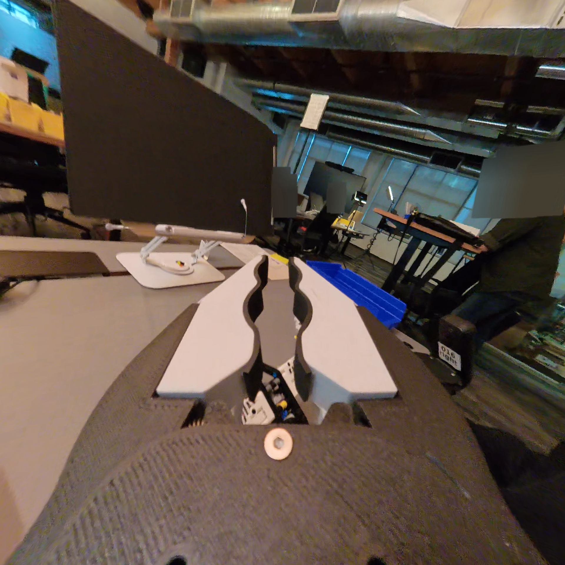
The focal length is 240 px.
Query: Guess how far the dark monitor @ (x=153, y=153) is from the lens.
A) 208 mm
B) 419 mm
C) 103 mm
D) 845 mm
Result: B
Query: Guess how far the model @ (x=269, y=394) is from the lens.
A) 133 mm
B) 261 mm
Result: B
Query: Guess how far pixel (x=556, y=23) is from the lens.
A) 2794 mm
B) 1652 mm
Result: B
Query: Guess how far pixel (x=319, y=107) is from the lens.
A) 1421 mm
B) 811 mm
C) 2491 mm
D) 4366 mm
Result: C
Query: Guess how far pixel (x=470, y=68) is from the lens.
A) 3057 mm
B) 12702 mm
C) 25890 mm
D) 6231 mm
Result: A
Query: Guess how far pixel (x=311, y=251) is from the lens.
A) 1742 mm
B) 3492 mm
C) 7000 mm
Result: B
